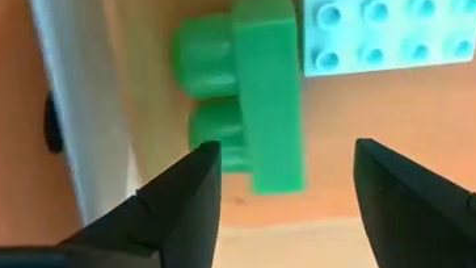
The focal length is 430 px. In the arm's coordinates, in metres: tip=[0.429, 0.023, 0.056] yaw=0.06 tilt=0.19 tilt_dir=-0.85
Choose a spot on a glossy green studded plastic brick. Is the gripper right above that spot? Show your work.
Glossy green studded plastic brick: at (249, 88)
Going straight down, the gripper lands at: (267, 97)
Gap right in the picture ~ -0.006 m
Gap up in the picture ~ 0.003 m
Picture right, in the arm's axes = (cos(yaw), sin(yaw)) = (cos(0.06), sin(0.06)) = (0.998, 0.060)
Picture up, in the arm's axes = (-sin(yaw), cos(yaw)) = (-0.060, 0.998)
Move = gap right * picture right + gap up * picture up = -0.006 * (0.998, 0.060) + 0.003 * (-0.060, 0.998) = (-0.006, 0.003) m
Target = tip + move = (0.429, 0.023) + (-0.006, 0.003) = (0.423, 0.026) m
Length of the move = sqrt((-0.006)**2 + 0.003**2) = 0.007 m
Lined up (within 0.02 m)? 0.007 < 0.02, so yes
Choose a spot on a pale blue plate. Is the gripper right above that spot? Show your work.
Pale blue plate: at (395, 25)
Going straight down, the gripper lands at: (267, 97)
Gap right in the picture ~ 0.046 m
Gap up in the picture ~ 0.016 m
Picture right, in the arm's axes = (cos(yaw), sin(yaw)) = (cos(0.06), sin(0.06)) = (0.998, 0.060)
Picture up, in the arm's axes = (-sin(yaw), cos(yaw)) = (-0.060, 0.998)
Move = gap right * picture right + gap up * picture up = 0.046 * (0.998, 0.060) + 0.016 * (-0.060, 0.998) = (0.045, 0.019) m
Target = tip + move = (0.429, 0.023) + (0.045, 0.019) = (0.474, 0.042) m
Length of the move = sqrt(0.045**2 + 0.019**2) = 0.049 m
Lined up (within 0.02 m)? 0.049 >= 0.02, so no
